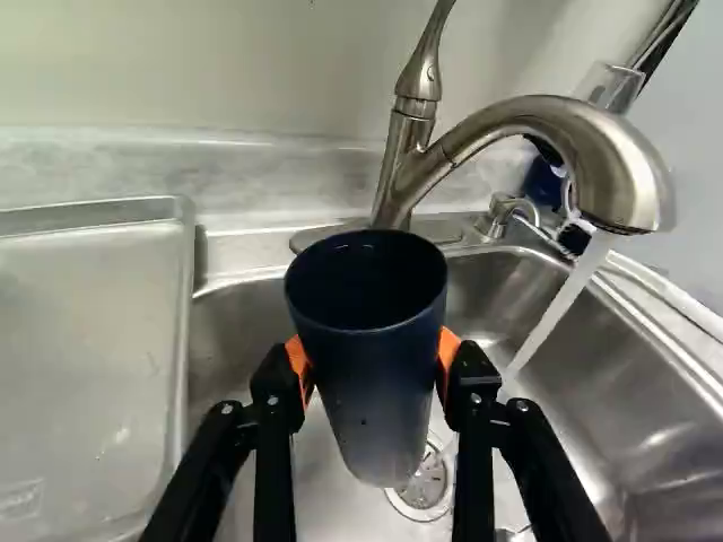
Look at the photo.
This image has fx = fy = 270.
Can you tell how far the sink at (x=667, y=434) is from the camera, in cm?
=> 32.4 cm.
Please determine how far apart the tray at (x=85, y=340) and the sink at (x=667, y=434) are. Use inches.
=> 24.7 in.
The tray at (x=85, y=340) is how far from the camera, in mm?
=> 212 mm.
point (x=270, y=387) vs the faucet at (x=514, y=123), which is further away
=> The faucet at (x=514, y=123).
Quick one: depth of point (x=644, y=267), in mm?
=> 404 mm.
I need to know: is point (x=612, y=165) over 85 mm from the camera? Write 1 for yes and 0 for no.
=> 1
